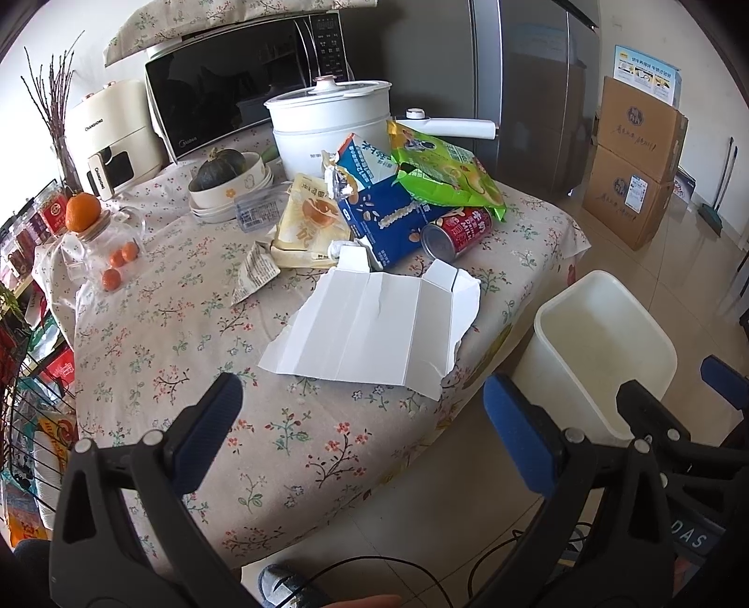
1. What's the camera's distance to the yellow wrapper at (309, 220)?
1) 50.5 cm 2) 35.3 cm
2
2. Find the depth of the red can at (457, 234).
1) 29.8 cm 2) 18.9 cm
1
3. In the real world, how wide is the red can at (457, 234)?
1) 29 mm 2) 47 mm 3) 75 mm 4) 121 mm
2
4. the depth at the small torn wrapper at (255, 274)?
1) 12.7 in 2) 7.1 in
1
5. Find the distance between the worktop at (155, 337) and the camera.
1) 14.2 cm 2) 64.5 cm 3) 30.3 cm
3
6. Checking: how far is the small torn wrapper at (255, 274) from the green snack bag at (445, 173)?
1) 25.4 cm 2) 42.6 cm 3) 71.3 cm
1
